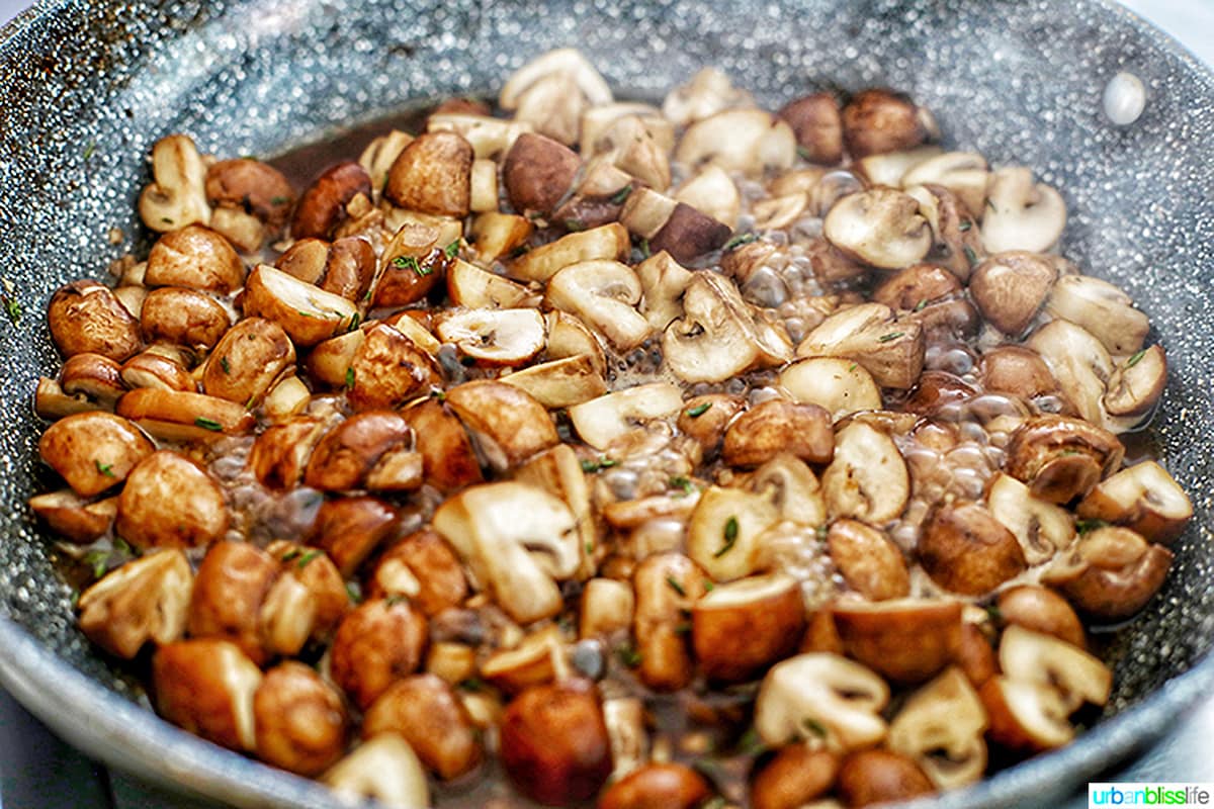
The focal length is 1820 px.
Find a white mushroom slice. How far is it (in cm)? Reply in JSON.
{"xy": [514, 543], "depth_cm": 36.0}
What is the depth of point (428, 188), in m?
0.459
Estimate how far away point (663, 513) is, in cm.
37.7
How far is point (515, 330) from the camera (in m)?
0.423
